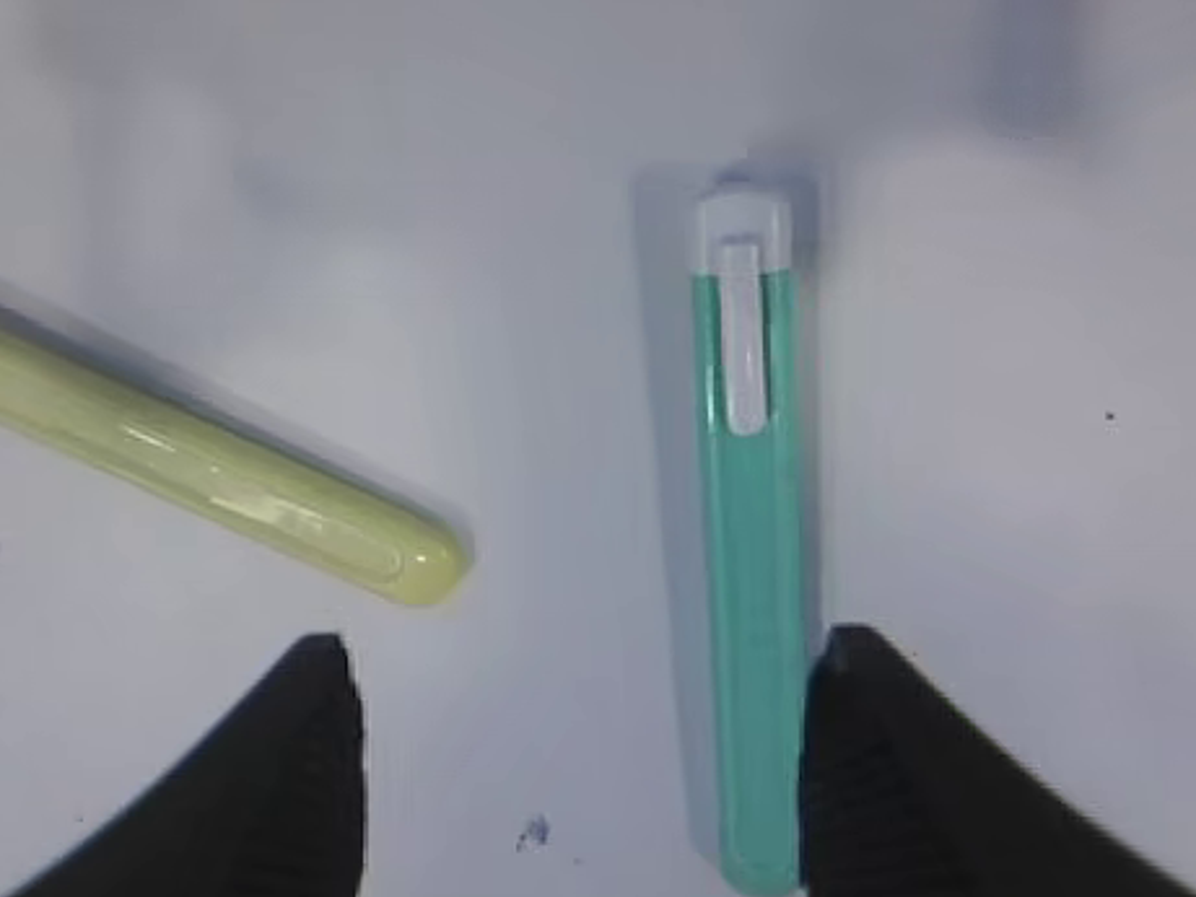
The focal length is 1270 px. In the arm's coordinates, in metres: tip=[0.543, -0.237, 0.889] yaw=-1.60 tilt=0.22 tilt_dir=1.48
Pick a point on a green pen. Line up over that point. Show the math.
Green pen: at (751, 579)
Spot straight below the gripper: (683, 354)
Offset right in the picture ≈ 0.013 m
Offset up in the picture ≈ -0.037 m
Picture right, in the arm's axes = (cos(yaw), sin(yaw)) = (cos(-1.60), sin(-1.60)) = (-0.029, -1.000)
Picture up, in the arm's axes = (-sin(yaw), cos(yaw)) = (1.000, -0.029)
Move = offset right × picture right + offset up × picture up = 0.013 × (-0.029, -1.000) + (-0.037) × (1.000, -0.029) = (-0.037, -0.012) m
Goal = tip + move = (0.543, -0.237) + (-0.037, -0.012) = (0.506, -0.249) m
Length of the move = √((-0.037)² + (-0.012)²) = 0.039 m
Lined up already (within 0.02 m)? 0.039 ≥ 0.02, so no
